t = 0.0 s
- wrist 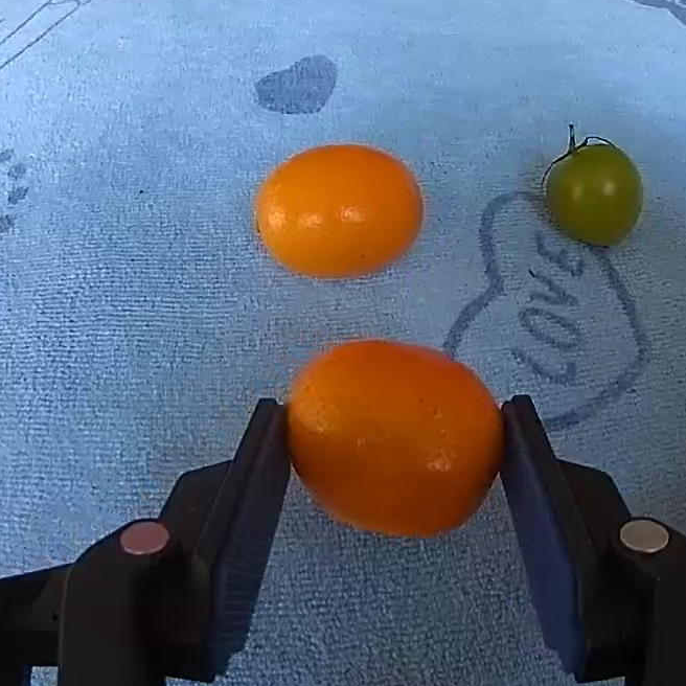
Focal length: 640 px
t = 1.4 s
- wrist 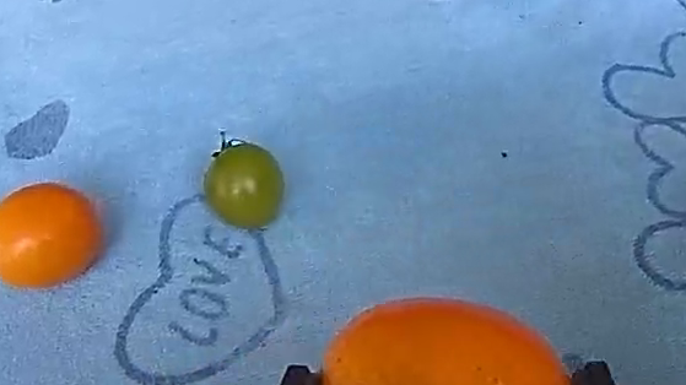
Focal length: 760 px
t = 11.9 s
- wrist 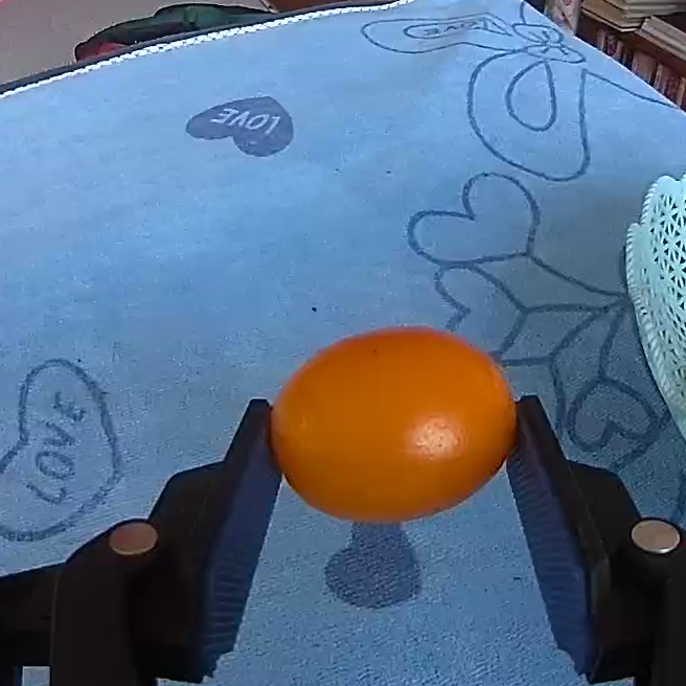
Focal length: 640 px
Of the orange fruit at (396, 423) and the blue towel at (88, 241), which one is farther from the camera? The blue towel.
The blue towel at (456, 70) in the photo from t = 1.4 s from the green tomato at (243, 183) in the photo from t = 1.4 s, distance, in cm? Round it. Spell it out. Twelve centimetres.
